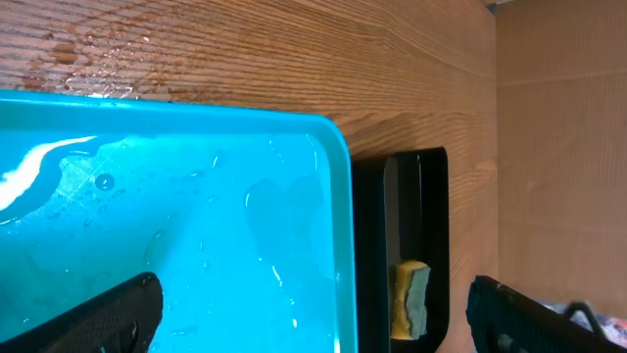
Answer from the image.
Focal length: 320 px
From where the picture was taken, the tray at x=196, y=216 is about 7.9 in away.
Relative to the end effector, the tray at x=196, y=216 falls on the left.
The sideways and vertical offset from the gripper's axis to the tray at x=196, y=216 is 2.9 in left and 1.5 in down.
